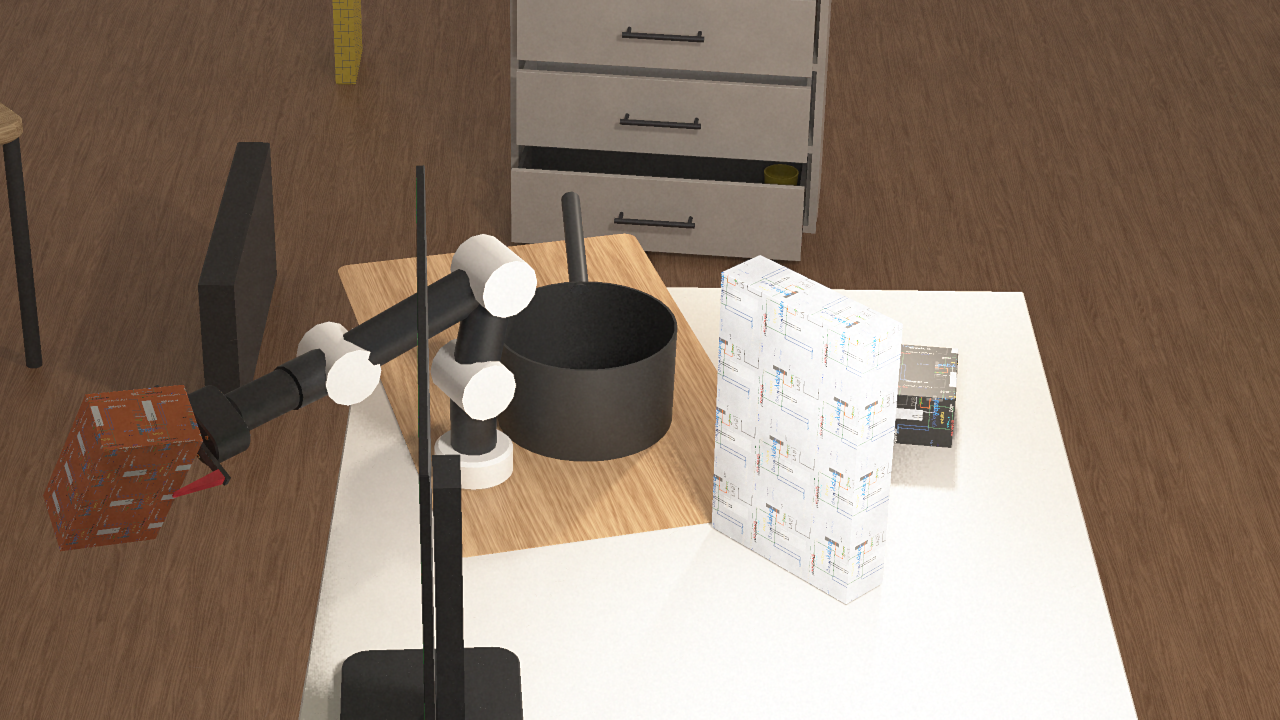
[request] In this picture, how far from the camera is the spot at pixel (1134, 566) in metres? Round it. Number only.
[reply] 4.2
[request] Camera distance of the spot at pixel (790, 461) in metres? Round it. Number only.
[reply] 2.7
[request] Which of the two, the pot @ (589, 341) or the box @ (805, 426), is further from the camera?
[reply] pot
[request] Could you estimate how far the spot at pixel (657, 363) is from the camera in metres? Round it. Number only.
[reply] 2.9
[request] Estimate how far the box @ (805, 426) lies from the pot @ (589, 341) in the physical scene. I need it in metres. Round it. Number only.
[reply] 0.5
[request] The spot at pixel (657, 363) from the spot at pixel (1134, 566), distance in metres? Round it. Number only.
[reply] 1.5
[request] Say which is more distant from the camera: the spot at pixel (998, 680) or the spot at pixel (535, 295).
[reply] spot at pixel (535, 295)
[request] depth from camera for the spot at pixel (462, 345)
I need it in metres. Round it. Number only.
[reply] 2.8
